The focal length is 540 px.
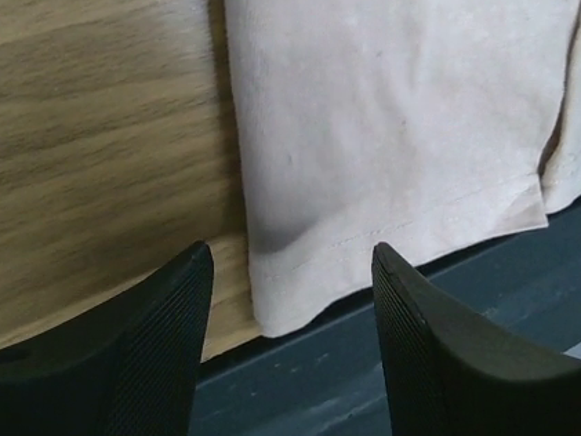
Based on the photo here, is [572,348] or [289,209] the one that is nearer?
[289,209]

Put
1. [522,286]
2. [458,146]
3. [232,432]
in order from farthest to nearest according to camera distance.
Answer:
[522,286] > [232,432] > [458,146]

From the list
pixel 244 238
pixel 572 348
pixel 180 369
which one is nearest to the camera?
pixel 180 369

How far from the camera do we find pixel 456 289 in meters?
0.236

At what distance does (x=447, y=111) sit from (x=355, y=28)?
0.165ft

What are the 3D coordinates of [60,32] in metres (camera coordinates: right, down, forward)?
(-0.047, -0.038, 0.109)

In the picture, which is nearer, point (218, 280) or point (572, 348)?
point (218, 280)

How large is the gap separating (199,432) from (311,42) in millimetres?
145

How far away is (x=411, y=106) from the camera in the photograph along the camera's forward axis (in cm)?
16.6

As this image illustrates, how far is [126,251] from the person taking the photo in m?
0.146

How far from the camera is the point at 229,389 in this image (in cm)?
19.9

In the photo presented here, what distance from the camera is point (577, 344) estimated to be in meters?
0.341

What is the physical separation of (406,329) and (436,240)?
122 millimetres

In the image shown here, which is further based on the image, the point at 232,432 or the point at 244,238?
the point at 232,432

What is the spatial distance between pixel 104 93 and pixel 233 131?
1.35 inches

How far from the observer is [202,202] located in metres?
0.149

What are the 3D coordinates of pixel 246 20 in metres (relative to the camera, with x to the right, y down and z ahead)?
(-0.010, -0.047, 0.126)

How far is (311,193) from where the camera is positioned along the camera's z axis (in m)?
0.166

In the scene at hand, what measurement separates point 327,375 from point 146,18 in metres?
0.160

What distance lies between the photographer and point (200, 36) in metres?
0.123

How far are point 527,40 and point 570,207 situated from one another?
0.344ft

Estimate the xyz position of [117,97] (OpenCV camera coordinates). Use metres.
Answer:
(-0.039, -0.027, 0.122)

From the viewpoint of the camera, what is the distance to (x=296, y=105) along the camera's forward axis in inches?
5.73
